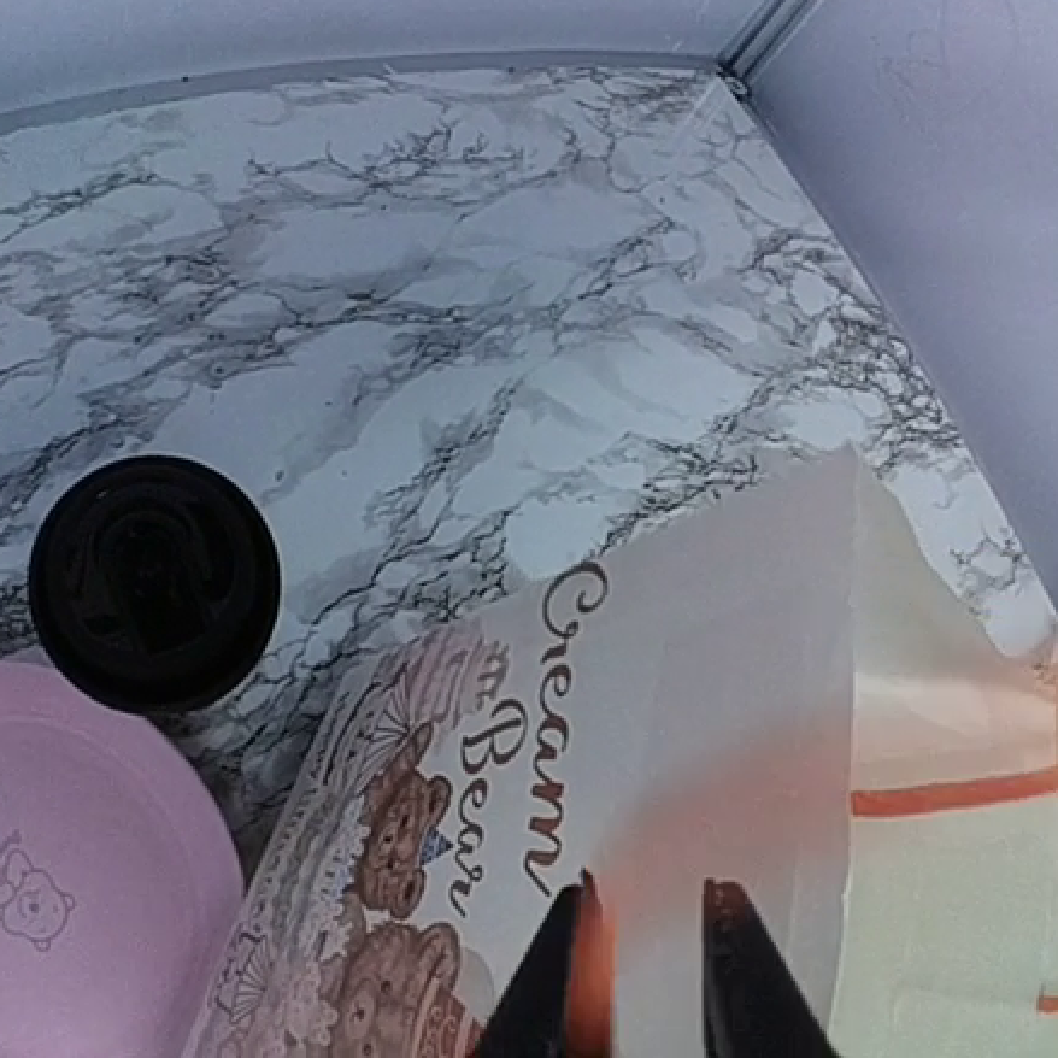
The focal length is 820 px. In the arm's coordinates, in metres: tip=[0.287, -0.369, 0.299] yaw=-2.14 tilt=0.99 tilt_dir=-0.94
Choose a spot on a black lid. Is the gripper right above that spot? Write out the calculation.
Black lid: pixel (155, 565)
Where the gripper would land: (347, 876)
Gap right in the image: about -0.088 m
Gap up in the image: about 0.090 m
Image right, in the arm's axes = (cos(yaw), sin(yaw)) = (cos(-2.14), sin(-2.14)) = (-0.539, -0.842)
Image up, in the arm's axes = (-sin(yaw), cos(yaw)) = (0.842, -0.539)
Move = gap right * image right + gap up * image up = -0.088 * (-0.539, -0.842) + 0.090 * (0.842, -0.539) = (0.123, 0.026) m
Goal = tip + move = (0.287, -0.369) + (0.123, 0.026) = (0.410, -0.343) m
Length of the move = sqrt(0.123^2 + 0.026^2) = 0.126 m
Lined up (within 0.02 m)? 0.126 >= 0.02, so no
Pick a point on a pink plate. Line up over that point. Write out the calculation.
Pink plate: pixel (54, 883)
Where the gripper would land: (347, 876)
Gap right in the image: about -0.130 m
Gap up in the image: about -0.023 m
Image right, in the arm's axes = (cos(yaw), sin(yaw)) = (cos(-2.14), sin(-2.14)) = (-0.539, -0.842)
Image up, in the arm's axes = (-sin(yaw), cos(yaw)) = (0.842, -0.539)
Move = gap right * image right + gap up * image up = -0.130 * (-0.539, -0.842) + (-0.023) * (0.842, -0.539) = (0.051, 0.122) m
Goal = tip + move = (0.287, -0.369) + (0.051, 0.122) = (0.338, -0.247) m
Length of the move = sqrt(0.051^2 + 0.122^2) = 0.132 m
Lined up before the move (within 0.02 m)? 0.132 >= 0.02, so no
